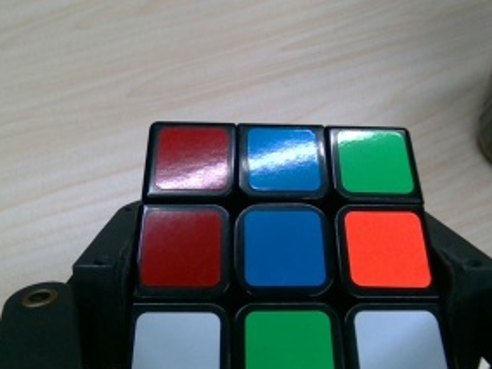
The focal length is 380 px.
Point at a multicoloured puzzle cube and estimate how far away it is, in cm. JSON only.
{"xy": [288, 264], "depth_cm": 6.2}
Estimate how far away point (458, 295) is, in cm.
6.8
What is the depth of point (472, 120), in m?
0.21
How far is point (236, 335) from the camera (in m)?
0.06
